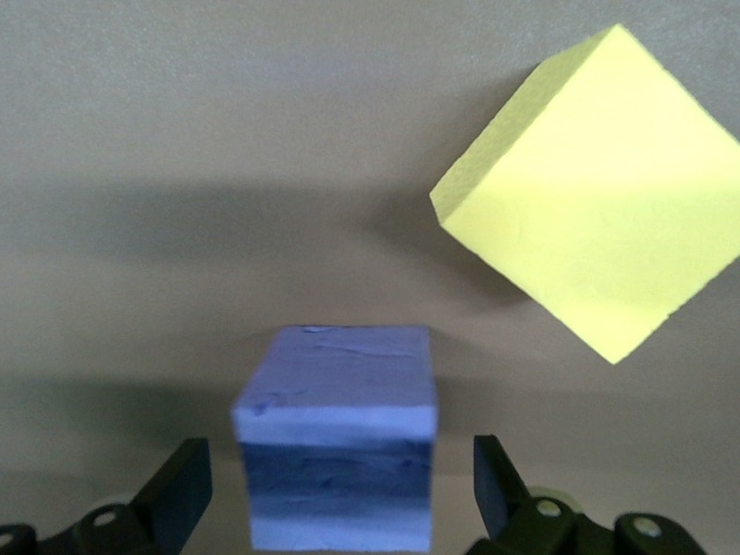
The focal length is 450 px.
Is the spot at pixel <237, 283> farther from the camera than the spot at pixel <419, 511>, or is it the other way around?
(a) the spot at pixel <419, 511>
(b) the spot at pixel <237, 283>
(b) the spot at pixel <237, 283>
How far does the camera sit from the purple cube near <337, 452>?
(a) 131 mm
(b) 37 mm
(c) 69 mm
(a) 131 mm
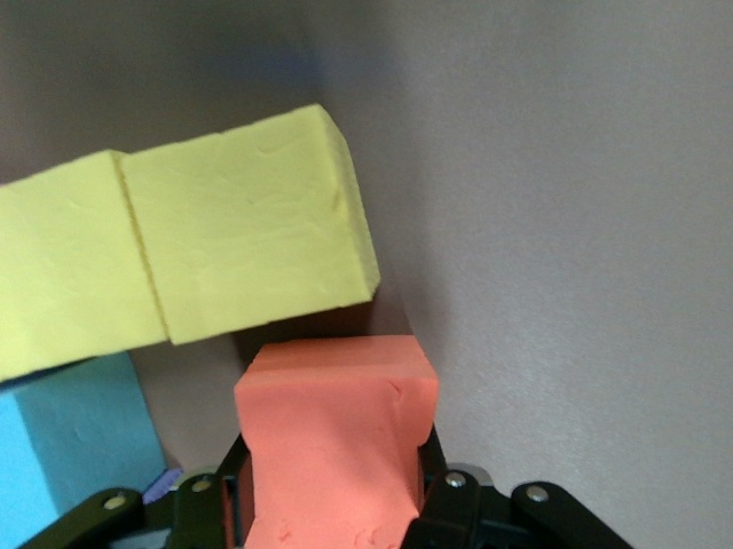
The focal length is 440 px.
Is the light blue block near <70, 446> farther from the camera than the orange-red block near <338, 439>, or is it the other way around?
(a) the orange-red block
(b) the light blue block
(b) the light blue block
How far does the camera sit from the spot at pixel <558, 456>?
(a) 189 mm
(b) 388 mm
(a) 189 mm
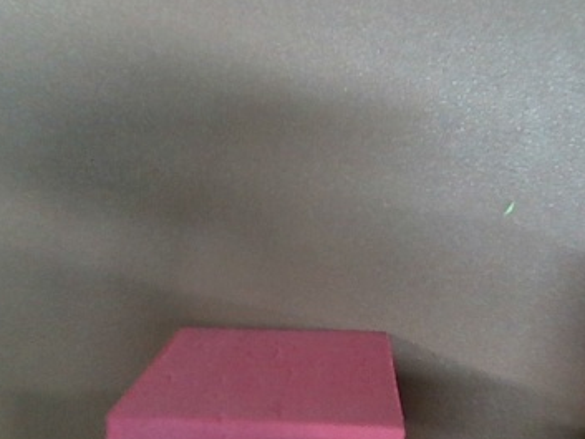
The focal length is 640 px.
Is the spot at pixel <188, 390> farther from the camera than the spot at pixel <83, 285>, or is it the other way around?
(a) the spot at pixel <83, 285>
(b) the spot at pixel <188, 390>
(a) the spot at pixel <83, 285>
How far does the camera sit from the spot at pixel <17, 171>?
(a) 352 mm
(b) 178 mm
(b) 178 mm
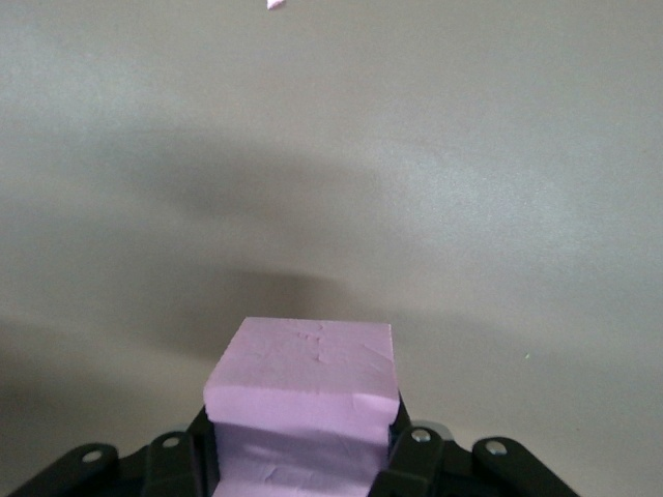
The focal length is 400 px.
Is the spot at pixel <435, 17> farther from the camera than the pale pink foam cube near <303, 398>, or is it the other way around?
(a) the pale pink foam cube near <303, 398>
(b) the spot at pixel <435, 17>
(b) the spot at pixel <435, 17>
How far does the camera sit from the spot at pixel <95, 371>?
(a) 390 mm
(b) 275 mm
(b) 275 mm
